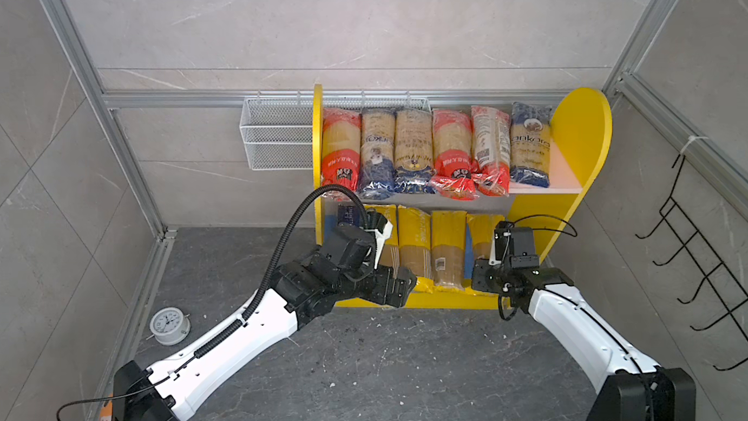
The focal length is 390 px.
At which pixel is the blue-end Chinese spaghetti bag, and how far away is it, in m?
(415, 169), 0.716 m
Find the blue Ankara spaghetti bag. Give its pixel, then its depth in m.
(529, 138), 0.781 m
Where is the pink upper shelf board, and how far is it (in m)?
(561, 181), 0.735 m
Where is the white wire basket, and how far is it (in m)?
(272, 129), 0.923 m
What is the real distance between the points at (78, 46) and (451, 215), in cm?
93.5
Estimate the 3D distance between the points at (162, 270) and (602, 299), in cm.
118.0
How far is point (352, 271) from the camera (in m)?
0.574
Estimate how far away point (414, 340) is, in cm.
98.9
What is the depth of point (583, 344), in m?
0.520
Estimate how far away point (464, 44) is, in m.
0.855
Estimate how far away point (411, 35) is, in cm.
84.8
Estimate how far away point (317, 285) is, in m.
0.526
